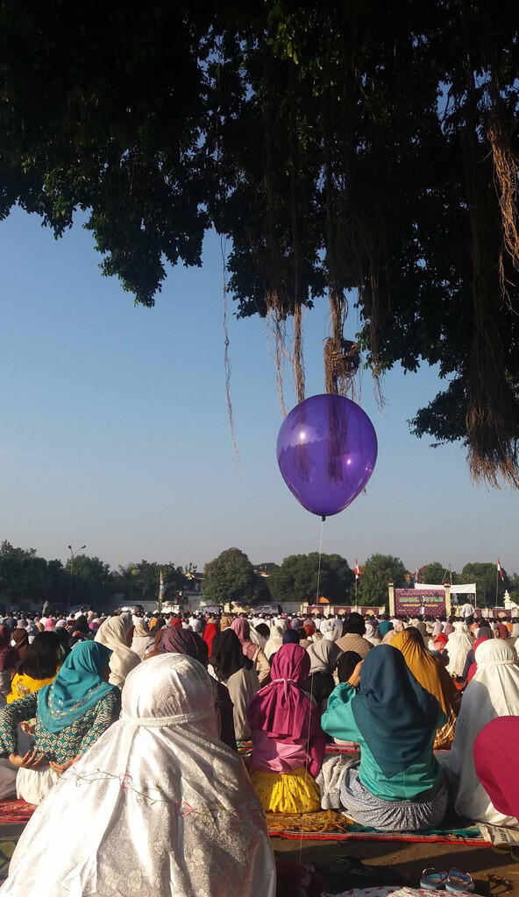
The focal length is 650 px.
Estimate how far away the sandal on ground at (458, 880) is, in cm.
263.3
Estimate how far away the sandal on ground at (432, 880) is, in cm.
256.2
